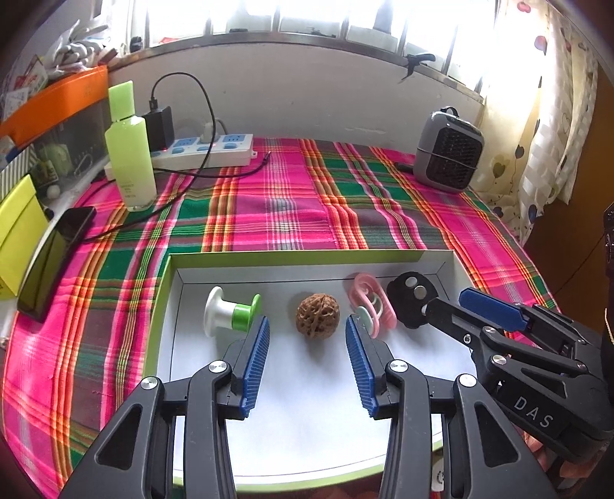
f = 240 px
To guard the white power strip against a sideways collision with the grey fan heater, on which side of the white power strip should a bumper go, right or left? Right
From the camera's view, a person staring at the walnut hears 'look at the grey fan heater'. Which way do they turn, right or left? Right
A bar sliding in from the right side of the image would reach which one last, the white power strip or the pale green bottle @ (126, 136)? The pale green bottle
Suppose a robot labels objects in order along a horizontal pass, and the walnut gets a later label than the pale green bottle @ (126, 136). Did it start at the right or left? Left
If the robot must leave behind whichever item appears nearer the top of the photo, which of the walnut or the white power strip does it take? The walnut
Would it be wrong to call the walnut the smaller one compared with the grey fan heater? No
